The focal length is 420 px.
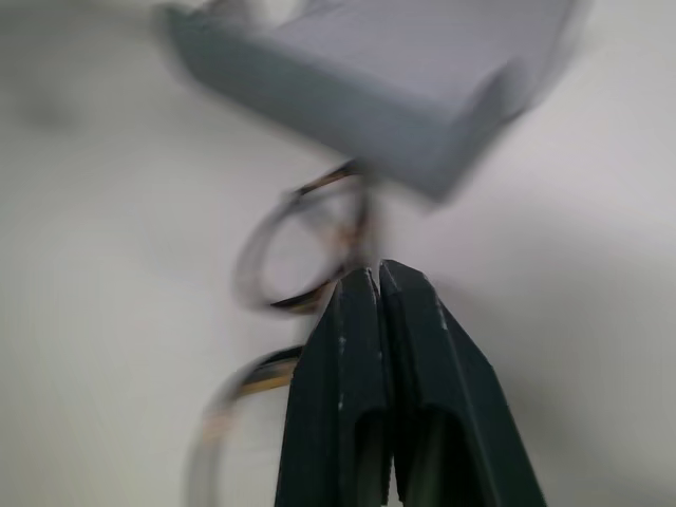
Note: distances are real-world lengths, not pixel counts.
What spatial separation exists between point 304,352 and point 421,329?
1.9 cm

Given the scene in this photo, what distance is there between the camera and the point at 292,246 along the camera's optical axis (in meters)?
0.155

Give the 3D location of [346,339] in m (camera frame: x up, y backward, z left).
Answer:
(-0.013, -0.066, -0.002)

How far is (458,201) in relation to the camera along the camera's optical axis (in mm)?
154

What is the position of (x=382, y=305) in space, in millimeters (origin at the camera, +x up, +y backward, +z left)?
(-10, -80, -9)

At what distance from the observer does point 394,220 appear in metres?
0.154

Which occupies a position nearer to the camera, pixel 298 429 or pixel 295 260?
pixel 298 429

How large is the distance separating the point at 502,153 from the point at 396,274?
0.106m

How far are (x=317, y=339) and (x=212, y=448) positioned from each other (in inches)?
2.76

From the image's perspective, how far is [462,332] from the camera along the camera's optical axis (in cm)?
7.0

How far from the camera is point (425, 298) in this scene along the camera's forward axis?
0.074 m

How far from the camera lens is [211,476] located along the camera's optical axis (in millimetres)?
115

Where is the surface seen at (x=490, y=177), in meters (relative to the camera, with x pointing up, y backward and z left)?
(0.029, -0.158, -0.059)

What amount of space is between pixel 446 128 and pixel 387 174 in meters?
0.034

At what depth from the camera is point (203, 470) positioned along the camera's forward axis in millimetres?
116

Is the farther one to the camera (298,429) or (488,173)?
(488,173)

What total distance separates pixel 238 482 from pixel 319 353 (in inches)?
2.72

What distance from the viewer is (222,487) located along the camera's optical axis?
11.3 cm

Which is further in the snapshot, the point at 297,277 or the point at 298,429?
the point at 297,277

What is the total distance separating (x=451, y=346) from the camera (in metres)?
0.065
